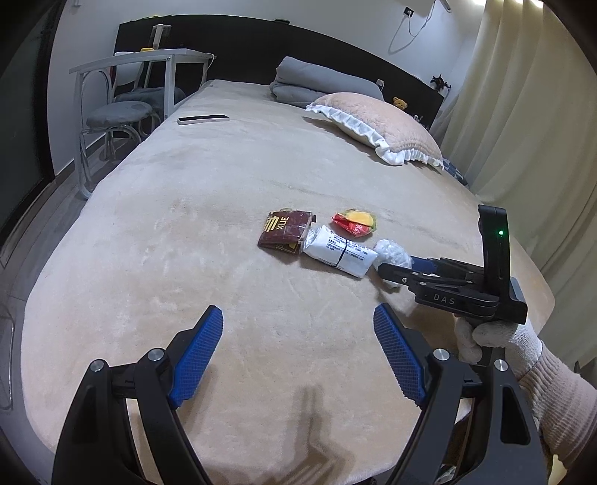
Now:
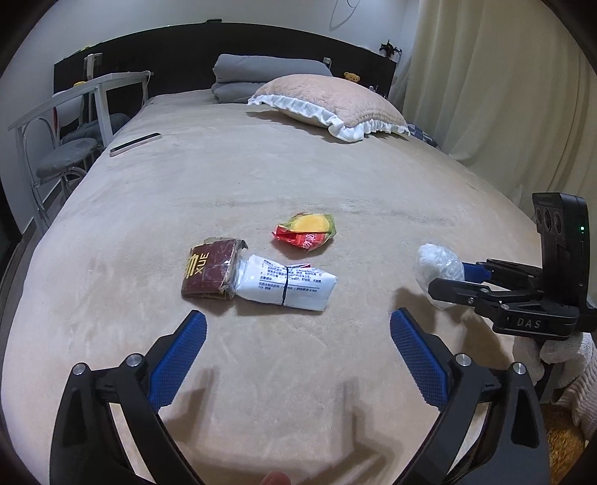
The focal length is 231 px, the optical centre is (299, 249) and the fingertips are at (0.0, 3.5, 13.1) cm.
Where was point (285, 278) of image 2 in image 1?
[345, 245]
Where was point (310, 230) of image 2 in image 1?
[360, 222]
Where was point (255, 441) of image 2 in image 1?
[304, 358]
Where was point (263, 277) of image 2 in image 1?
[330, 240]
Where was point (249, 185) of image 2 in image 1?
[313, 180]
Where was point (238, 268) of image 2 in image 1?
[310, 232]
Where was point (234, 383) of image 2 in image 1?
[296, 311]
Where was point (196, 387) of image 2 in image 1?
[265, 309]
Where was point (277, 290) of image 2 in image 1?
[337, 252]
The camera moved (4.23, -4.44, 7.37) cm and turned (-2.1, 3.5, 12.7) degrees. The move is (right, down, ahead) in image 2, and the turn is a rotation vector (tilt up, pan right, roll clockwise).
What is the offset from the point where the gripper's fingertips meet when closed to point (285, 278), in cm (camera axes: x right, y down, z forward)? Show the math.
Same point in image 1: (345, 245)
Lens distortion: small
Corrected for the turn = (345, 245) rotated by (2.1, -3.5, -12.7) degrees = (328, 228)
Shift in y = 228 - 278 = -50 px
Pixels from centre = 228 - 249 = -21 px
Depth = (focal length × move down - pixels from centre × move ahead) / shift = (231 × (-4.44) - (-21) × 7.37) / (-50) = (-1025.64 - (-154.77)) / (-50) = -870.87 / (-50) = 17.4 cm
Right of the camera = (x - centre x) × depth / focal length = (285 - 299) × 17.4 / 231 = -1.1 cm
Down from the camera = (y - centre y) × depth / focal length = (278 - 249) × 17.4 / 231 = 2.2 cm
Offset = (right, down, depth) - fingertips = (-1.1, 2.2, 17.4) - (0.0, 3.5, 13.1) = (-1.1, -1.3, 4.3) cm
Between the fingers? no
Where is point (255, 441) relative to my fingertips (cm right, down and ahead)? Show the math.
Same point in image 1: (304, 358)
Lens distortion: too large to triangulate
Depth by eye ≈ 11.1 cm
Right of the camera ≈ -2.9 cm
Down from the camera ≈ 12.7 cm
Offset = (right, down, depth) - fingertips = (-2.9, 12.7, 11.1) - (0.0, 3.5, 13.1) = (-2.9, 9.2, -2.0) cm
Between the fingers? no
